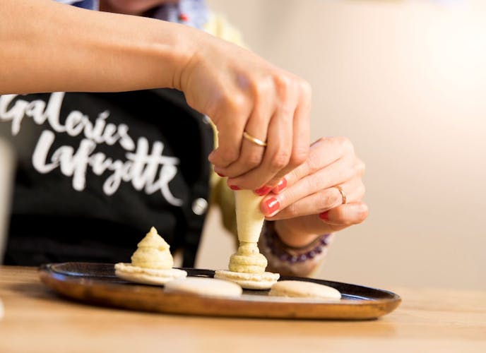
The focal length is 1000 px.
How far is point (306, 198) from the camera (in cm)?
87.0
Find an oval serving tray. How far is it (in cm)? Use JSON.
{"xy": [245, 305], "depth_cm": 62.4}
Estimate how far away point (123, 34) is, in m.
0.732
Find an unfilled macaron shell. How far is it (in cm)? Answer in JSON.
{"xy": [204, 286], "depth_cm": 64.2}
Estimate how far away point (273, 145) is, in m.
0.724
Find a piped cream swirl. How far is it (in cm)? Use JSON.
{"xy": [152, 252], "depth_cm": 71.9}
